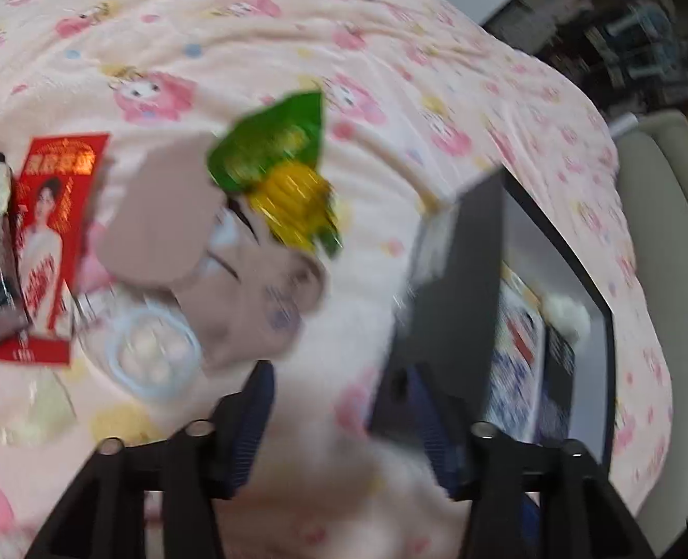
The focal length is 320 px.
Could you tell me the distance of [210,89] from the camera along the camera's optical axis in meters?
0.216

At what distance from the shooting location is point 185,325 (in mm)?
158

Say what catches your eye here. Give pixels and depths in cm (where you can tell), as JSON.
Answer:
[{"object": "round clear case", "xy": [152, 359]}, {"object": "red printed envelope", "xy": [54, 230]}, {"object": "black box", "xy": [450, 287], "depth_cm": 22.4}]

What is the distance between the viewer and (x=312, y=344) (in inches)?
7.77

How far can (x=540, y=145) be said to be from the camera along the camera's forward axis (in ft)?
1.710

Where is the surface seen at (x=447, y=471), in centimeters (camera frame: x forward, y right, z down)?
(6.7, 2.6, 4.8)

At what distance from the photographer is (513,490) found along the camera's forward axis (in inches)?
2.00

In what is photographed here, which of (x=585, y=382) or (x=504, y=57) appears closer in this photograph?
(x=585, y=382)

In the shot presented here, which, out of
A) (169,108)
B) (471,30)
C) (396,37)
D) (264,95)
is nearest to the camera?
(169,108)

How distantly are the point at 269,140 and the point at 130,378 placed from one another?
0.168 m

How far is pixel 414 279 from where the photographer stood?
0.268m

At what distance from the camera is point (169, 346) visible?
0.149 metres

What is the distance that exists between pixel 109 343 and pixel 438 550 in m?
0.279

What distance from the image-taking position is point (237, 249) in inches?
6.73

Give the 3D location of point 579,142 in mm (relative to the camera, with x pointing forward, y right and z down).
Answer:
(640, 651, -383)

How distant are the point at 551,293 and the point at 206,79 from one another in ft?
1.404

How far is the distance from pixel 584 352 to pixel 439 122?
36.2 cm

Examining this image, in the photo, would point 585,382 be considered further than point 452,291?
Yes
